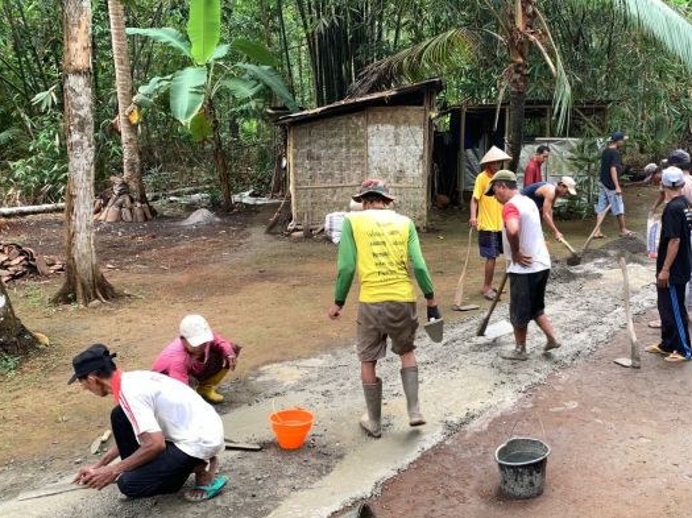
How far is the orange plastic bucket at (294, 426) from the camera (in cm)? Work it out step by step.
Edges: (269, 420), (314, 420)
Physical span ≈ 27.3 cm
Apparent span = 314 − 269 = 45 px
Focal length ≈ 670 px
Depth = focal length × physical span ÷ apparent span = 670 × 27.3 ÷ 45 = 406.5 cm
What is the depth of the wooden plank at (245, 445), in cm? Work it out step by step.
Edges: (224, 443), (262, 449)
Physical span ≈ 23.3 cm
Apparent span = √((262 − 224)² + (449 − 443)²) = 38 px
Depth = focal length × physical span ÷ apparent span = 670 × 23.3 ÷ 38 = 410.8 cm
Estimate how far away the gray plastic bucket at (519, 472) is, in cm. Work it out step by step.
Edges: (522, 437), (522, 499)
Physical span ≈ 32.9 cm
Apparent span = 499 − 437 = 62 px
Depth = focal length × physical span ÷ apparent span = 670 × 32.9 ÷ 62 = 355.5 cm
